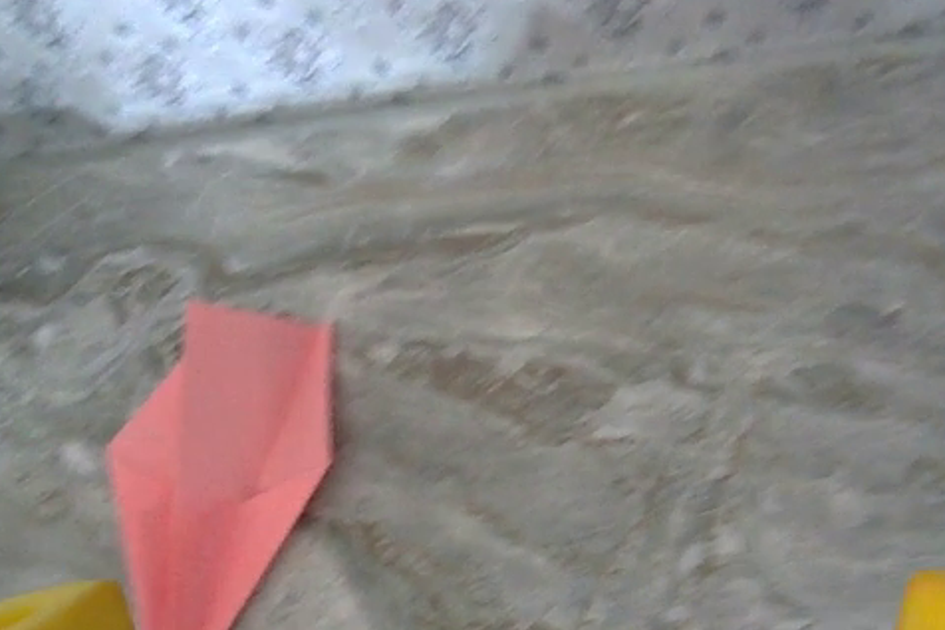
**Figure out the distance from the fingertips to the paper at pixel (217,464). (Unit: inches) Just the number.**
12.8

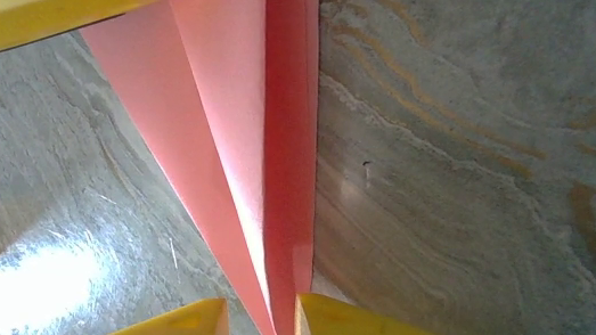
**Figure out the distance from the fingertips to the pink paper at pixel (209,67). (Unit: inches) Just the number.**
2.2

